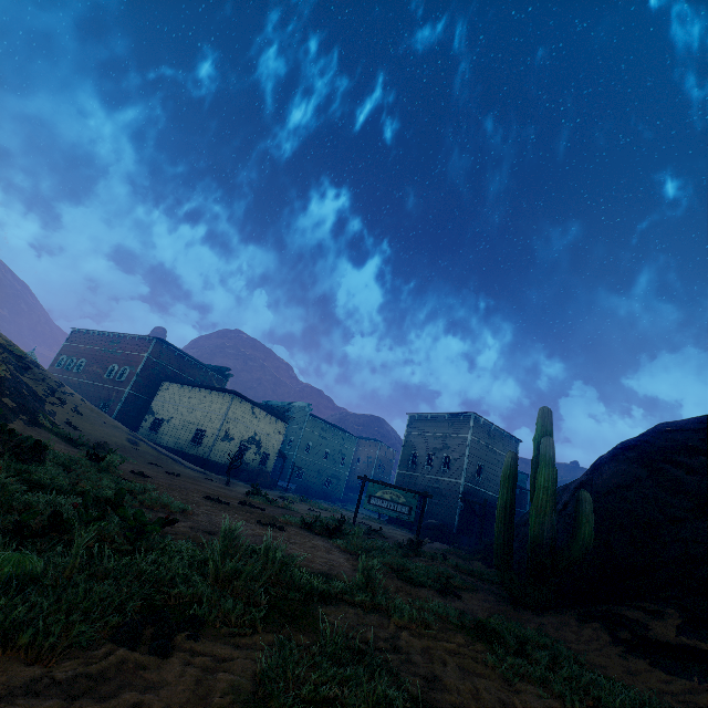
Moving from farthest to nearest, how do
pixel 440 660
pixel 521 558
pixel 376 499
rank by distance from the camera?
pixel 376 499, pixel 521 558, pixel 440 660

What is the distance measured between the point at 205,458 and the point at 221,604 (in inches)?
1252

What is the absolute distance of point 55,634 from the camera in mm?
1734

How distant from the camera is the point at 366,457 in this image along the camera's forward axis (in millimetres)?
72938

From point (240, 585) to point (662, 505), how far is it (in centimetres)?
939

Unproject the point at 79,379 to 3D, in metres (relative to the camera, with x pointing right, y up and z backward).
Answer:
(-30.77, -2.91, -39.62)

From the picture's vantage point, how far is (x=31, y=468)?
559 centimetres

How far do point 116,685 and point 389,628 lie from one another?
277 centimetres

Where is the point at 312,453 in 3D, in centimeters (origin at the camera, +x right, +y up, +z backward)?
(-637, -1521, -5438)

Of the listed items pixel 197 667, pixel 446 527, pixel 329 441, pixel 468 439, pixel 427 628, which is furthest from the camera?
pixel 329 441

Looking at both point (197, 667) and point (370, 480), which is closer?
point (197, 667)

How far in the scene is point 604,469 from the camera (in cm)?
984

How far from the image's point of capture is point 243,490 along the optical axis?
18.6 m

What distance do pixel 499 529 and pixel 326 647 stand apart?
6156 millimetres

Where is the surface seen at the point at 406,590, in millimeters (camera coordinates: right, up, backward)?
(842, -3787, -5676)

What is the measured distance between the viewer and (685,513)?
741cm

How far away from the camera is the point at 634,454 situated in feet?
31.6

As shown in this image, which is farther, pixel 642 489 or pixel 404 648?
pixel 642 489

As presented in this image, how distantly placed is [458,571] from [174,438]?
103ft

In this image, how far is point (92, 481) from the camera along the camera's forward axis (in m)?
6.44

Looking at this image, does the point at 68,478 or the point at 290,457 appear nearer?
the point at 68,478

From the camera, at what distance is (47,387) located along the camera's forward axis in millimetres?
19250

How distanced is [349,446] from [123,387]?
35.2m
